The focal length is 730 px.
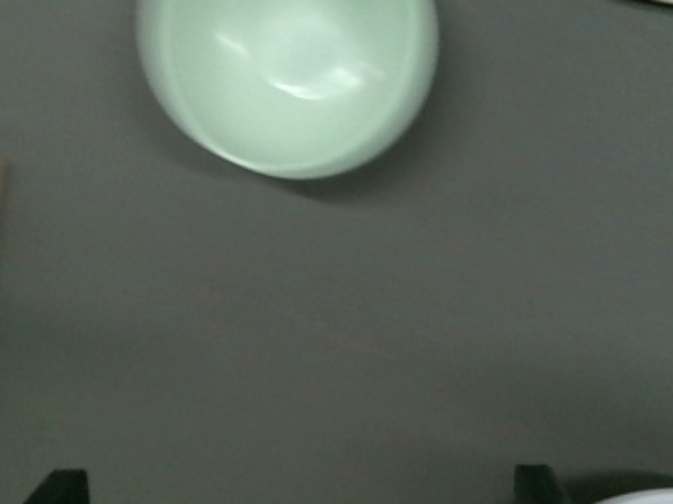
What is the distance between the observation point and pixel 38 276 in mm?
442

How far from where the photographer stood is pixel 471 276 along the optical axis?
1.364 ft

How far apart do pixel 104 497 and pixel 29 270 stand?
0.151m

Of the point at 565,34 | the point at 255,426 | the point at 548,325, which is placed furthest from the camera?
the point at 255,426

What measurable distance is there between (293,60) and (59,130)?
0.475 feet

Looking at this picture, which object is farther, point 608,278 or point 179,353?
point 179,353

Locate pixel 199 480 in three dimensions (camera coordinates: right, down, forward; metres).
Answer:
(-0.085, 0.142, 0.455)

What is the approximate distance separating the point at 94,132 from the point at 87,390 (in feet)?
0.521

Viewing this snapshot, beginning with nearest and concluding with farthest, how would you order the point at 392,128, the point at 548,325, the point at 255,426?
the point at 392,128 < the point at 548,325 < the point at 255,426

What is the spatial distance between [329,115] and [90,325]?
194 mm

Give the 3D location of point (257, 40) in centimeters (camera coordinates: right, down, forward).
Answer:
(-4.3, -11.7, 40.0)

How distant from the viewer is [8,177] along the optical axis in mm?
433

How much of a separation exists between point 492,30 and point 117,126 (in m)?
0.219

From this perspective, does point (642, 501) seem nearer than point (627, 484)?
Yes

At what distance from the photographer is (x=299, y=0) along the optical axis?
39.4cm

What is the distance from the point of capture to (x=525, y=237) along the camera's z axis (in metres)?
0.409

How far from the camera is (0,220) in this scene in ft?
1.438

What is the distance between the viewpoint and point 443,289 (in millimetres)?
419

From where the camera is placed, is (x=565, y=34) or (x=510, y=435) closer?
(x=565, y=34)

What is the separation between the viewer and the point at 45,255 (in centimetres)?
44.0

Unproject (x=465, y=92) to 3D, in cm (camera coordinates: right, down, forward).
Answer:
(7.1, -8.8, 39.7)

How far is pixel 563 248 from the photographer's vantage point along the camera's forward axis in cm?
40.8

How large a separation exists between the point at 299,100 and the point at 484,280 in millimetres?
146
